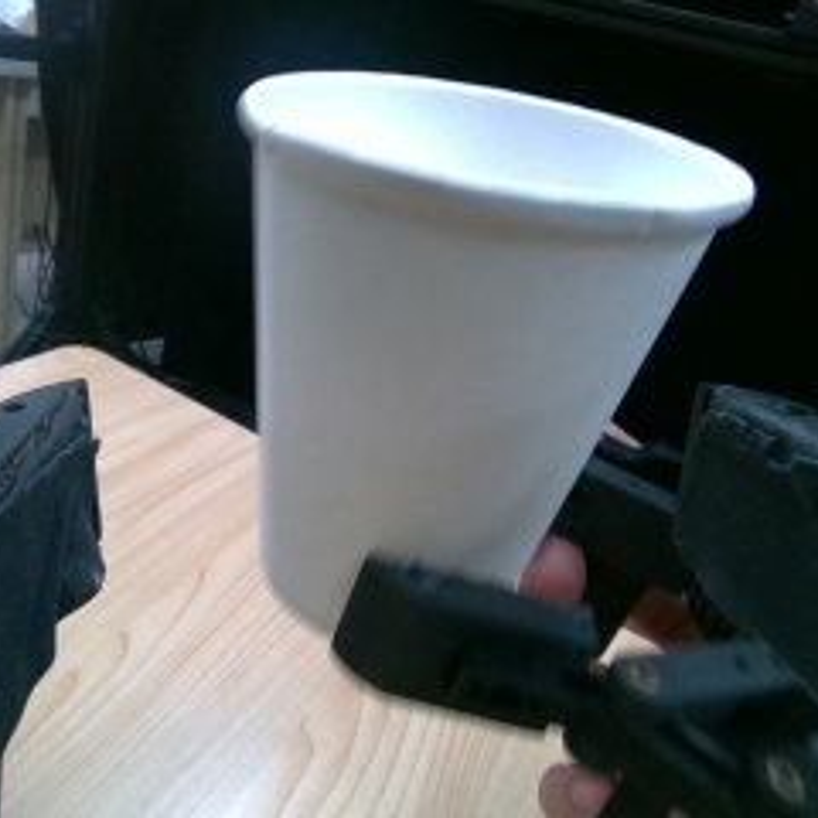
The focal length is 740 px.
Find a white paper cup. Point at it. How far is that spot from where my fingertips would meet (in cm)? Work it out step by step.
Where the fingertips would meet: at (376, 458), depth ≈ 11.4 cm
White paper cup: at (485, 219), depth ≈ 9.2 cm
Ahead = object depth − fingertip depth = 9.2 − 11.4 = -2.2 cm
Right of the fingertips ≈ 1.2 cm
Down from the fingertips ≈ -3.1 cm
Straight-line distance = √(ahead² + right² + down²) = √((-2.2)² + 1.2² + (-3.1)²) = 4.0 cm
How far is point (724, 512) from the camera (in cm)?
9.0
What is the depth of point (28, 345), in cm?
150.7
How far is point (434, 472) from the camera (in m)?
0.116
